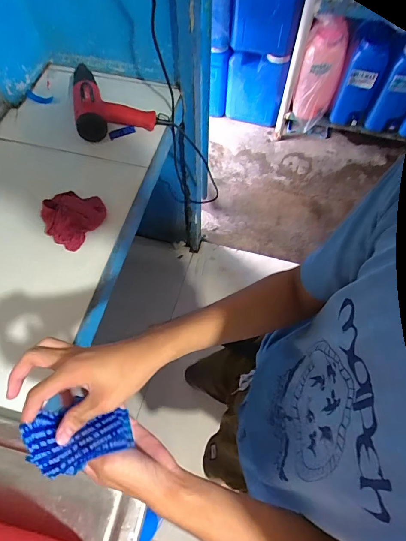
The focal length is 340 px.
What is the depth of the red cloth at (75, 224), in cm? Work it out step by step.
Endpoints: (40, 216), (106, 216)
Physical size ≈ 14.0 cm
Size in pixels = 106 − 40 = 66 px
Depth = focal length × physical size ÷ size in pixels = 340 × 14.0 ÷ 66 = 72.1 cm
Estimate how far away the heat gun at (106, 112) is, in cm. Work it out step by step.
Endpoints: (78, 65), (169, 125)
Physical size ≈ 29.0 cm
Size in pixels = √((169 − 78)² + (125 − 65)²) = 109 px
Depth = focal length × physical size ÷ size in pixels = 340 × 29.0 ÷ 109 = 90.5 cm
